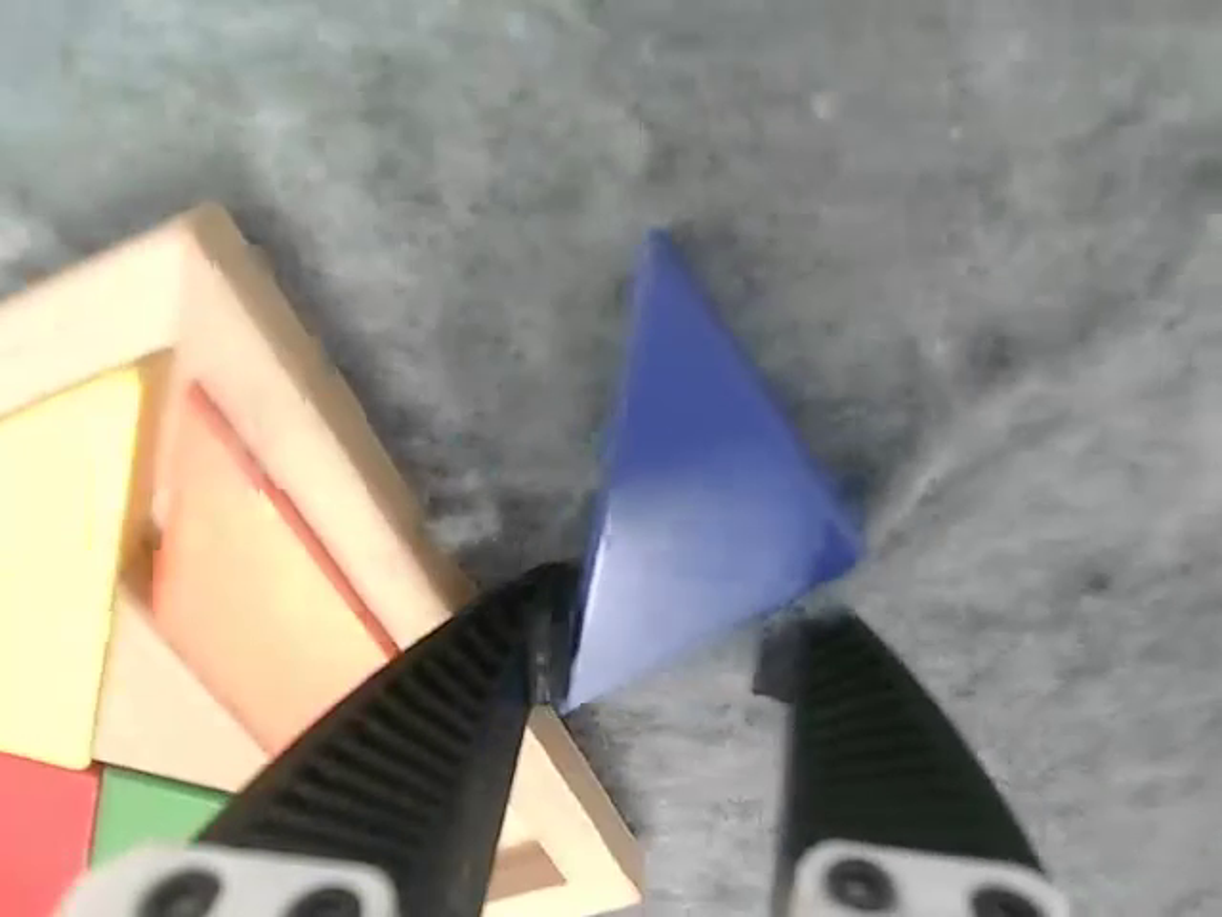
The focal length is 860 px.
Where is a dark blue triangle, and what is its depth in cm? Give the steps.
Location: (707, 478)
Endpoints: (601, 470), (856, 535)
Apparent size = √((856 - 601)² + (535 - 470)²) = 263 px
Real size ≈ 3.3 cm
Distance from the camera = focal length × real size / apparent size = 860 × 3.3 / 263 = 10.8 cm
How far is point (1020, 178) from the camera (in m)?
0.094
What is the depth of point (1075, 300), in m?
0.100
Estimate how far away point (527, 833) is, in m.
0.148
